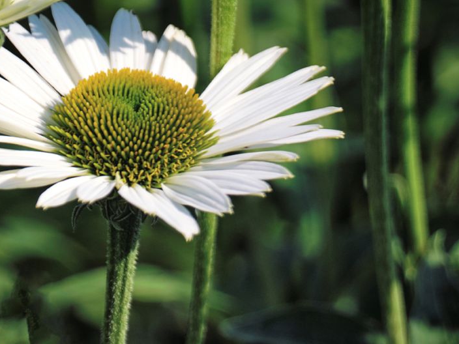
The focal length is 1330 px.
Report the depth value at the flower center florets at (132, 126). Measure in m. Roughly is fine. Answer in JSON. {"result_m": 0.27}
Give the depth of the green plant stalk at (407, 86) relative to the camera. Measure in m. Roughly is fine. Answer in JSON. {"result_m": 0.34}
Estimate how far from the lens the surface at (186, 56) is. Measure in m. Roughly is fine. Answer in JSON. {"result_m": 0.30}
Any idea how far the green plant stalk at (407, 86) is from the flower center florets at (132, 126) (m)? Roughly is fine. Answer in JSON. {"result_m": 0.10}
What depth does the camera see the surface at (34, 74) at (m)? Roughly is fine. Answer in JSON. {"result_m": 0.29}
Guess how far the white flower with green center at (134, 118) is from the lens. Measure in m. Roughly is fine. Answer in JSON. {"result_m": 0.27}
